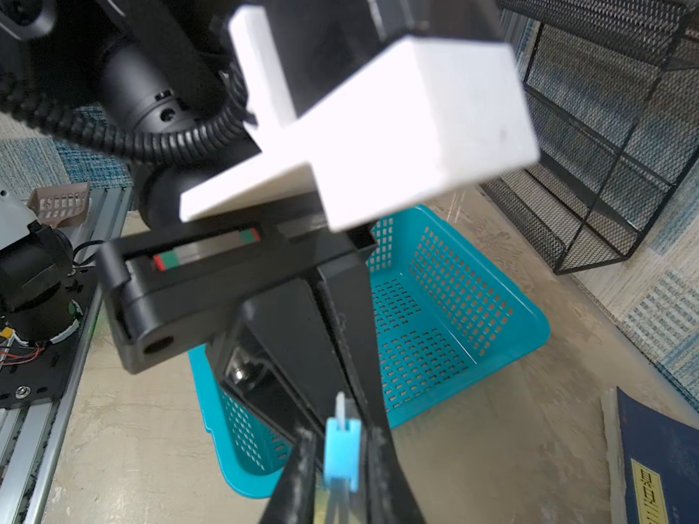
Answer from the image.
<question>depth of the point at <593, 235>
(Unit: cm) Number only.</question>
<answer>56.5</answer>
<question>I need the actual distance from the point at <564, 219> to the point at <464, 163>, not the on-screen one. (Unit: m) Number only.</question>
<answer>0.667</answer>
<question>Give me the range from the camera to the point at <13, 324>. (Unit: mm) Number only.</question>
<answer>400</answer>
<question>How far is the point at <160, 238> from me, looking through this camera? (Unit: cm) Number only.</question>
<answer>9.7</answer>
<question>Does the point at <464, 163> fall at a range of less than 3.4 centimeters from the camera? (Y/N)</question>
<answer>N.</answer>
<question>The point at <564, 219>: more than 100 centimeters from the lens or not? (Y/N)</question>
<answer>N.</answer>
